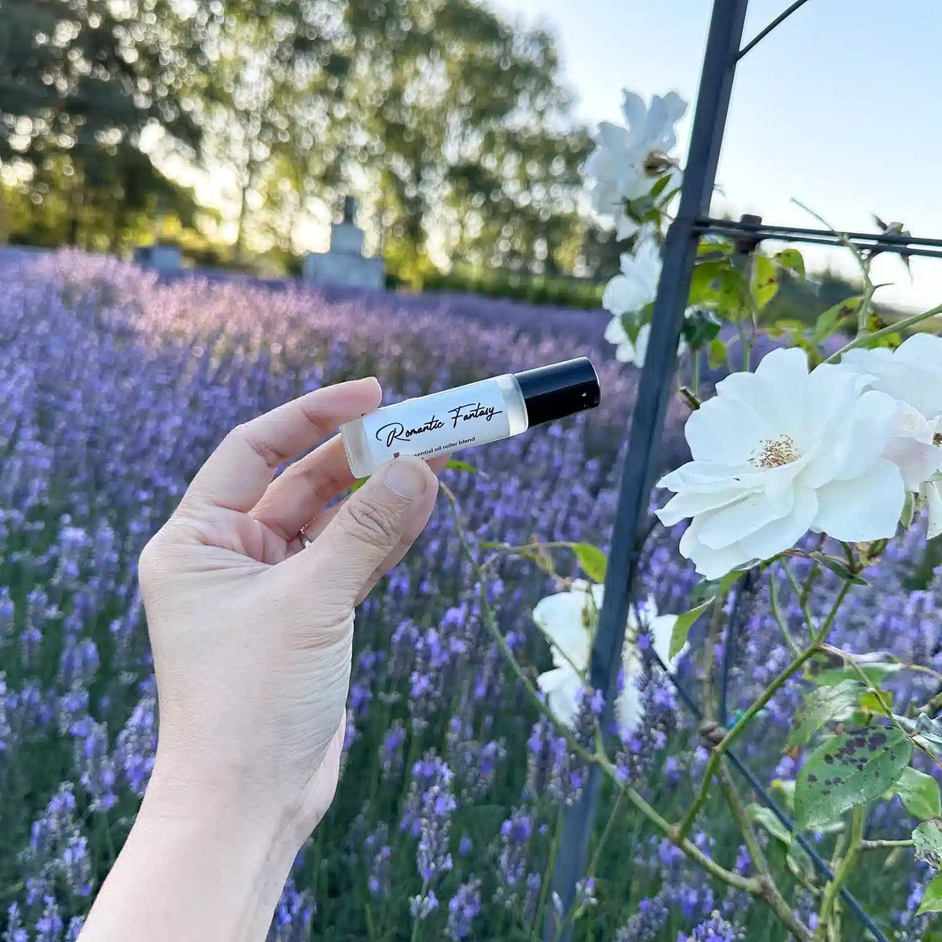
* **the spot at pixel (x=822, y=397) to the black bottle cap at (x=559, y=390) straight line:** 12 cm
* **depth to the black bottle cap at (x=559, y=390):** 44 cm
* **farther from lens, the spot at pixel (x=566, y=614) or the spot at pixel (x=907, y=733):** The spot at pixel (x=566, y=614)
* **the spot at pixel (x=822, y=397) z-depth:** 34 cm
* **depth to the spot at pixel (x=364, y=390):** 45 cm
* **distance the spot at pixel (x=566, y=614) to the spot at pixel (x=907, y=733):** 17 cm
